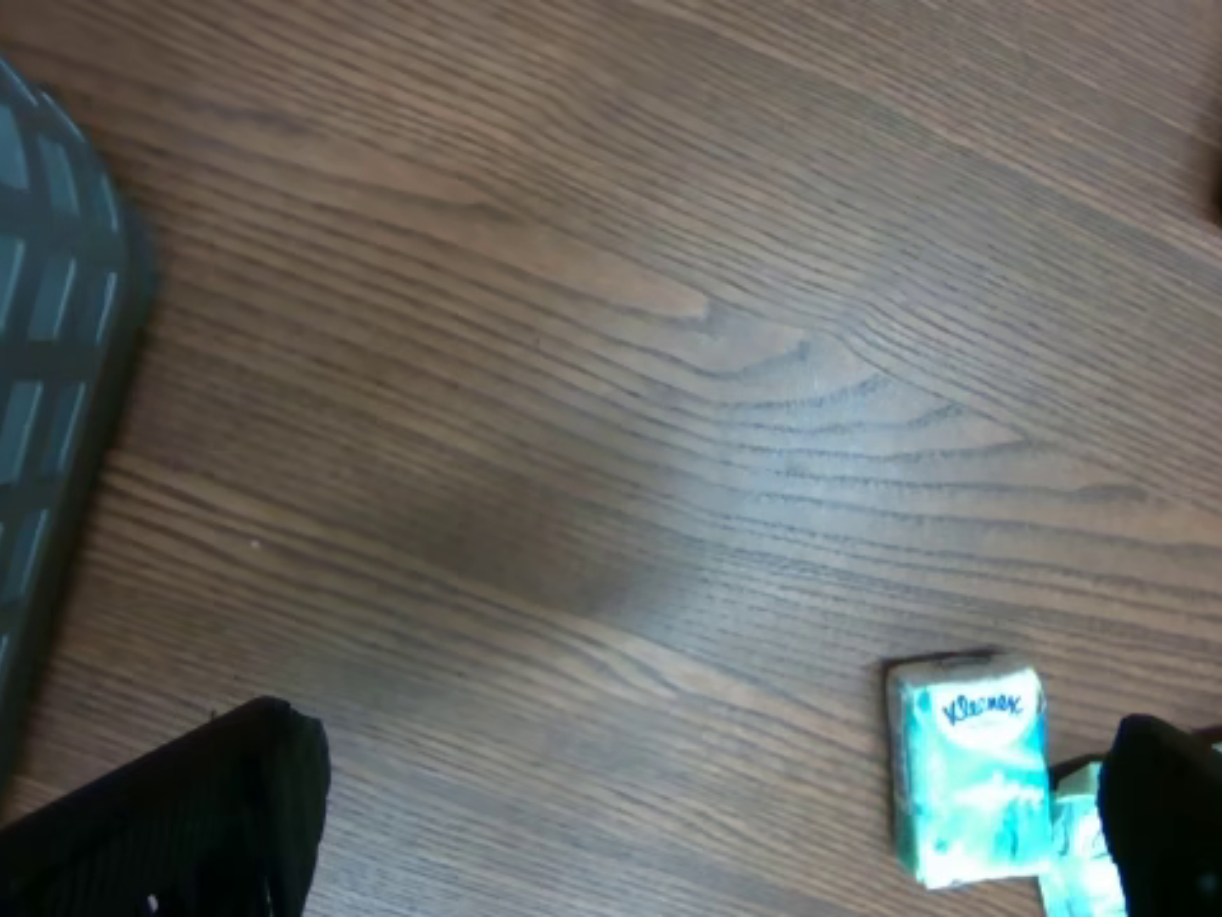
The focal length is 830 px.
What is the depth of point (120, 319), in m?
0.238
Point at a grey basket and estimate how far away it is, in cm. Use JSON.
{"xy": [21, 278], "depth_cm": 18.5}
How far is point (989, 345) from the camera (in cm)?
31.2
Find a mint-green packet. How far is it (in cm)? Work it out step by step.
Pixel: (966, 699)
Endpoints: (895, 776), (1045, 766)
Apparent span = sqrt((1045 - 895)**2 + (776 - 766)**2) = 150 px
Physical span ~ 5.2 cm
Distance = focal length * physical span / apparent span = 830 * 5.2 / 150 = 28.8 cm
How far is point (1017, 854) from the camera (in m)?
0.292
